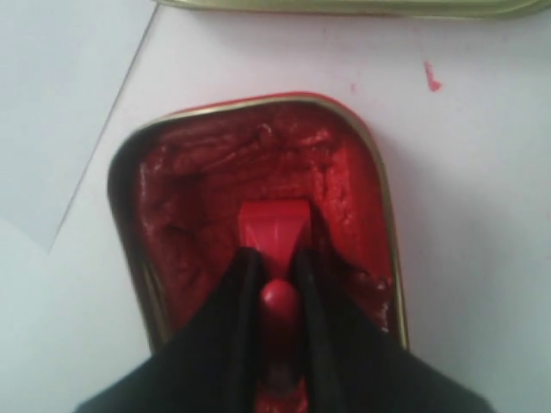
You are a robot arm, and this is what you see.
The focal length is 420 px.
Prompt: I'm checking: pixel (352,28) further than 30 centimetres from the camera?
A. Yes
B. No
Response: B

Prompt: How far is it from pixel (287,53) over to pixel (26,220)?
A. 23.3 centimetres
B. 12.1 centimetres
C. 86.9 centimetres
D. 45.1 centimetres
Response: B

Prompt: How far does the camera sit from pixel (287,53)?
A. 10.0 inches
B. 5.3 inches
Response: B

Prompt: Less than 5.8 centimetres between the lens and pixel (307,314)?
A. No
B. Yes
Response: A

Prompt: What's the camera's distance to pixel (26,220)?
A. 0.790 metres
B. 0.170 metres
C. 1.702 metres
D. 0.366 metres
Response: B

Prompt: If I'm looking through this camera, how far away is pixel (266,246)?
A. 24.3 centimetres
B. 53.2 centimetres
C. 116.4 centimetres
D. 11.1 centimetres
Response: D

